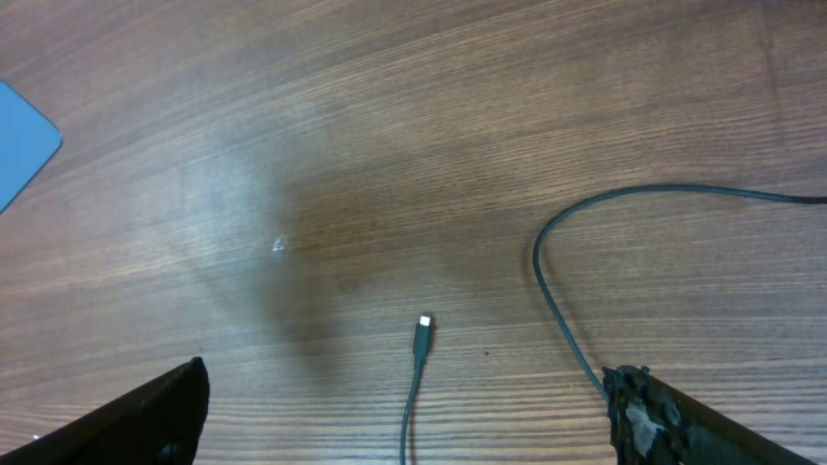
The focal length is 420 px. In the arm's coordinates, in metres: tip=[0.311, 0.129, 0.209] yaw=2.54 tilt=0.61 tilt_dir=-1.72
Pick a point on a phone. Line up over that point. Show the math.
Phone: pixel (30, 134)
Going straight down, the gripper lands at: (500, 311)
Offset right in the picture: about -0.182 m
Offset up in the picture: about 0.086 m
Picture right, in the arm's axes = (cos(yaw), sin(yaw)) = (cos(2.54), sin(2.54)) = (-0.824, 0.566)
Picture up, in the arm's axes = (-sin(yaw), cos(yaw)) = (-0.566, -0.824)
Move = offset right * picture right + offset up * picture up = -0.182 * (-0.824, 0.566) + 0.086 * (-0.566, -0.824) = (0.101, -0.174) m
Target = tip + move = (0.311, 0.129) + (0.101, -0.174) = (0.412, -0.045) m
Length of the move = sqrt(0.101^2 + (-0.174)^2) = 0.201 m
Lined up to begin with (within 0.02 m)? 0.201 >= 0.02, so no
